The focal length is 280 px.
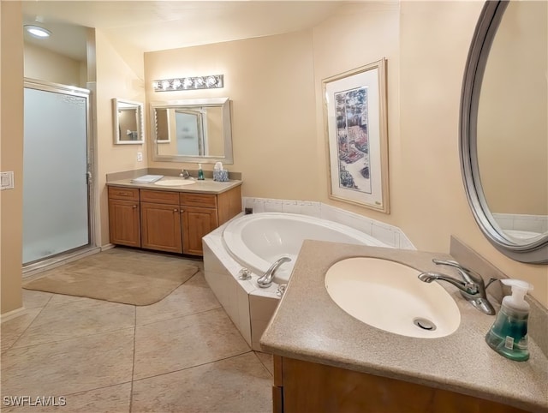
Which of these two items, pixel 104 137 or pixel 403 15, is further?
pixel 104 137

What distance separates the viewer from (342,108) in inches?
102

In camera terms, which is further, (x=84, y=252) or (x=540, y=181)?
(x=84, y=252)

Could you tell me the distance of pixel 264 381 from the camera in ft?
5.03

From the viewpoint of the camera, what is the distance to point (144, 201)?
329cm

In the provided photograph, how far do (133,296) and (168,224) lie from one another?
99 centimetres

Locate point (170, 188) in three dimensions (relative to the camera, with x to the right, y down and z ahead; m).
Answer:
(-1.15, -0.20, 3.16)

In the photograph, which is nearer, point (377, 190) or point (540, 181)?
point (540, 181)

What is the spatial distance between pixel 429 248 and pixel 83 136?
11.8ft

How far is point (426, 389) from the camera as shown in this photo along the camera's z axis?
25.0 inches

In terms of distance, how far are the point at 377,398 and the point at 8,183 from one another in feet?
8.10

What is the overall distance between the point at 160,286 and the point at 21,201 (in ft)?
3.99

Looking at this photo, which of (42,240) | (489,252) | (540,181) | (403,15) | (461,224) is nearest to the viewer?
(540,181)

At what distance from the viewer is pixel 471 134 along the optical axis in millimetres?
1072

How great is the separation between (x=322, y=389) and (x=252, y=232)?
2324 millimetres

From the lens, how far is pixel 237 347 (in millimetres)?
1804

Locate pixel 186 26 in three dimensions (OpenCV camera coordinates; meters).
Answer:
(-0.93, -1.91, 3.02)

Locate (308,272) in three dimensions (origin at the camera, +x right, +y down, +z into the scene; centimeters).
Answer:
(14, 26, 111)

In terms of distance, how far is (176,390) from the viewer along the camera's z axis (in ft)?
4.83

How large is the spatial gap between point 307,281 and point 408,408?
470 millimetres

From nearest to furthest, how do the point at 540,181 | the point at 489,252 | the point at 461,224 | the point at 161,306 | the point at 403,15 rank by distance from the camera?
the point at 540,181 → the point at 489,252 → the point at 461,224 → the point at 403,15 → the point at 161,306

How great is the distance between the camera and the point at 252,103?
339 centimetres

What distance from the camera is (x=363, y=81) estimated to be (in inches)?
91.3
